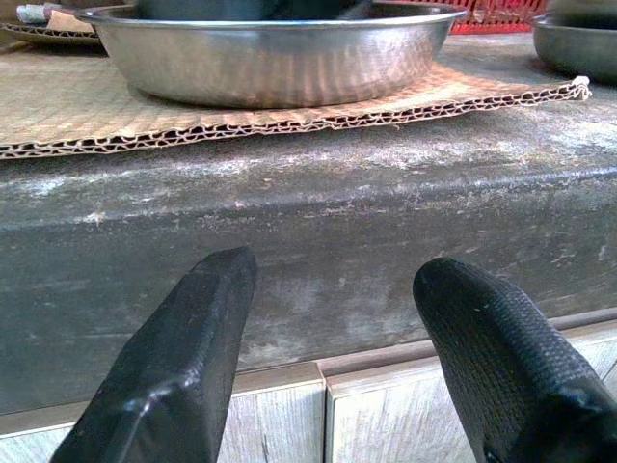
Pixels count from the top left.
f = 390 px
The spot at (415, 119) has a depth from the camera of 0.139 m.
Taking depth into account, the spot at (243, 158) and the spot at (415, 119) are 0.062 m apart.
Out of the spot at (58, 320) and the spot at (228, 298), the one further from the camera is the spot at (58, 320).
Depth-wise, of the spot at (265, 375) and the spot at (220, 342), the nearer is the spot at (220, 342).
Of the spot at (243, 158) and the spot at (406, 126), the more distant from the viewpoint is the spot at (406, 126).
The segment joining the spot at (220, 342) and the spot at (265, 375) has a length of 0.105 m.
